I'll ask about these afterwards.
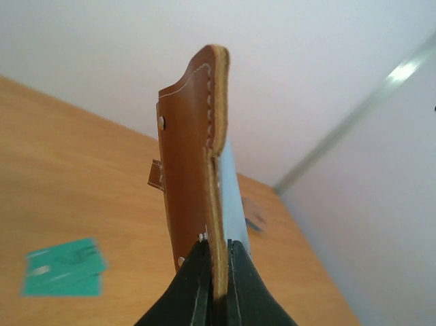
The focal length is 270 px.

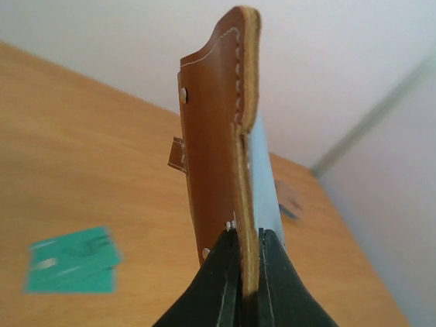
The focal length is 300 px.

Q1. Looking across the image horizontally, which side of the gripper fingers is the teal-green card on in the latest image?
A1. left

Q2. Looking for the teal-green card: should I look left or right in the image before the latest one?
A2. left

